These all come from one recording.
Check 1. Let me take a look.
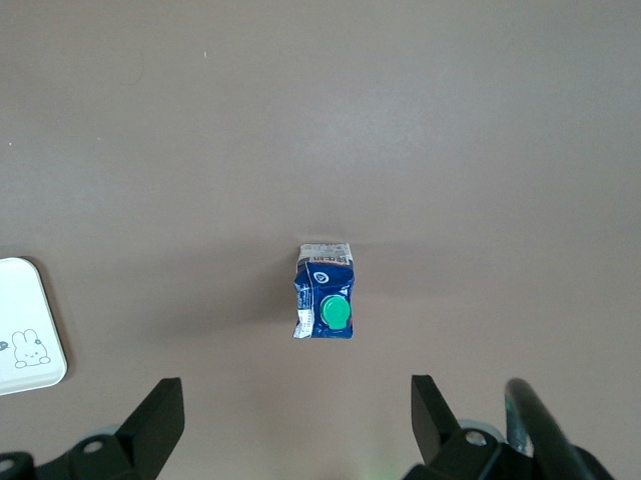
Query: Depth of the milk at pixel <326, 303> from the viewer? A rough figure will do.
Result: 42 cm
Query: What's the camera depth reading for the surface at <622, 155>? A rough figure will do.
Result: 59 cm
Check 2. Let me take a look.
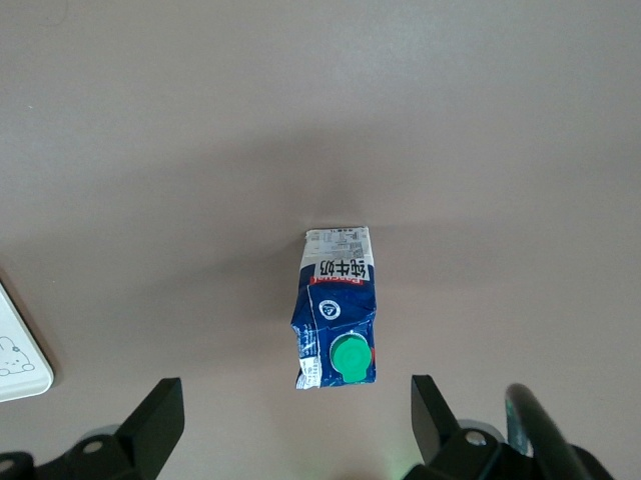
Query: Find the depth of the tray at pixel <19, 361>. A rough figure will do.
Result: 56 cm
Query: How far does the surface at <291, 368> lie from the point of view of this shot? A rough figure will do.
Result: 56 cm
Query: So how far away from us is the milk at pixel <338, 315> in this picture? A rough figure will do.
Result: 31 cm
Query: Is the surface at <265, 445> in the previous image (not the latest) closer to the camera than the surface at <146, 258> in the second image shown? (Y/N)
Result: N
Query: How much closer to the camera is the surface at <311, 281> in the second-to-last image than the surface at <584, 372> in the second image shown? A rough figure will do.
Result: 12 cm
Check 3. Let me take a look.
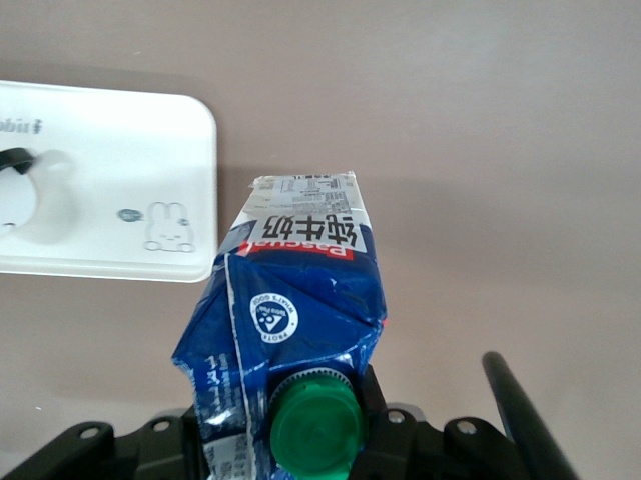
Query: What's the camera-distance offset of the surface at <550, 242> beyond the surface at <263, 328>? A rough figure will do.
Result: 37 cm
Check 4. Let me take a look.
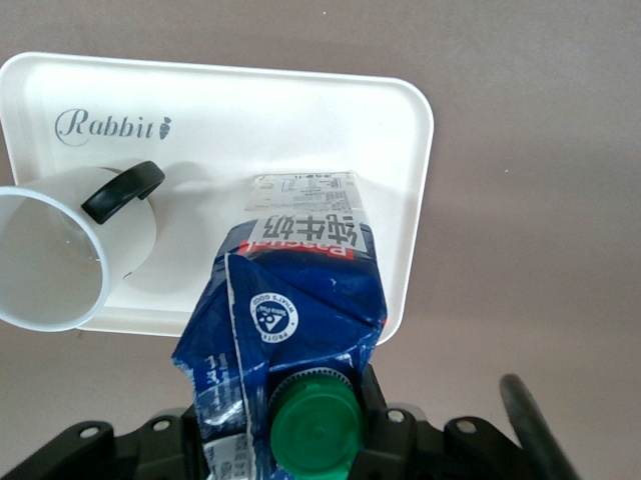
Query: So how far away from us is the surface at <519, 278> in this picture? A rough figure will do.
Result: 33 cm
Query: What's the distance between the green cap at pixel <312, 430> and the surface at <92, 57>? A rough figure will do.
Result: 28 cm
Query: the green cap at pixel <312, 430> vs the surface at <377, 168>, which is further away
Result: the surface at <377, 168>
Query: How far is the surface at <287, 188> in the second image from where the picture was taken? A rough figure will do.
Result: 46 cm
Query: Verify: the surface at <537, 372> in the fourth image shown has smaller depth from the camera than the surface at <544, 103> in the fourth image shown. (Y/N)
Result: N
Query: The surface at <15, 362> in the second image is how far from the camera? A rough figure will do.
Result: 56 cm
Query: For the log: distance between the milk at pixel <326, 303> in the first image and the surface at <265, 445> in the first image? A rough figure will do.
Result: 40 cm
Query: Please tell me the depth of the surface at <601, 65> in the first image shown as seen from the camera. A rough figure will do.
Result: 56 cm
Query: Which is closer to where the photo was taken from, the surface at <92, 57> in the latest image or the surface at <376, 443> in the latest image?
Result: the surface at <376, 443> in the latest image
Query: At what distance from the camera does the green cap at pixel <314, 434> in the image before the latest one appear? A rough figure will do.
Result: 12 cm
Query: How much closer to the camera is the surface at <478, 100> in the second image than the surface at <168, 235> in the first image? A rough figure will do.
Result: 19 cm
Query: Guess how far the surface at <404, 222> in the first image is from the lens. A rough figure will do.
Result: 60 cm
